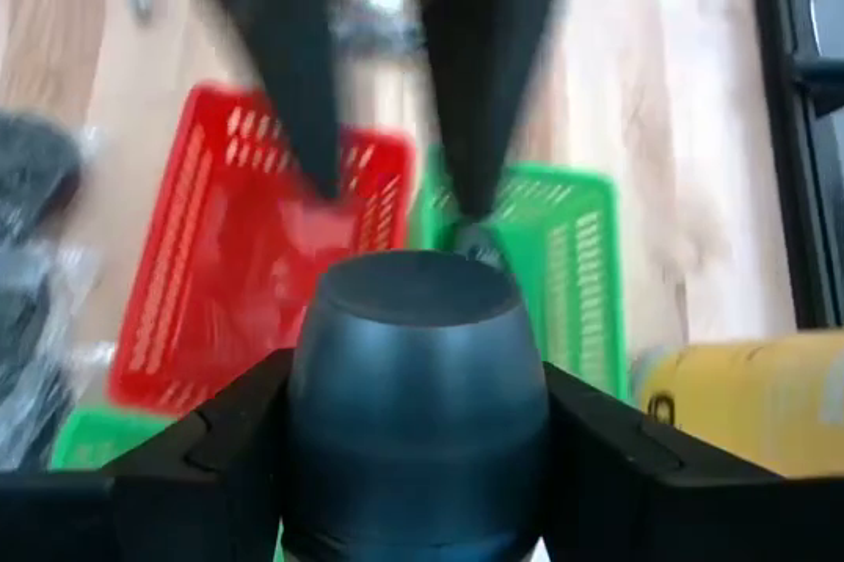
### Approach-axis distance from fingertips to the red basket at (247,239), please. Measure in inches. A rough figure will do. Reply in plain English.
Ignoring sideways offset, the red basket at (247,239) is ahead of the fingertips along the gripper's axis by 7 inches.

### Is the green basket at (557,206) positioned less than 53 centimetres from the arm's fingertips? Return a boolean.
True

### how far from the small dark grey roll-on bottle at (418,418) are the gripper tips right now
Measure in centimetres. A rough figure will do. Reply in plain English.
The Euclidean distance from the gripper fingertips to the small dark grey roll-on bottle at (418,418) is 4 centimetres.

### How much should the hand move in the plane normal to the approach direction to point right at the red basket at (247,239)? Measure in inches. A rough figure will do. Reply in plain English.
In the gripper frame, pointing the fingers straight at the red basket at (247,239) calls for a shift of 3 inches to the left and 1 inch down.

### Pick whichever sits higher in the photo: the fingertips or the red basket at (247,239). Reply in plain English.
In the photo, the red basket at (247,239) appears higher than the fingertips.

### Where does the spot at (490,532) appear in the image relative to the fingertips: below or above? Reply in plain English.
The spot at (490,532) appears below the fingertips in the image.

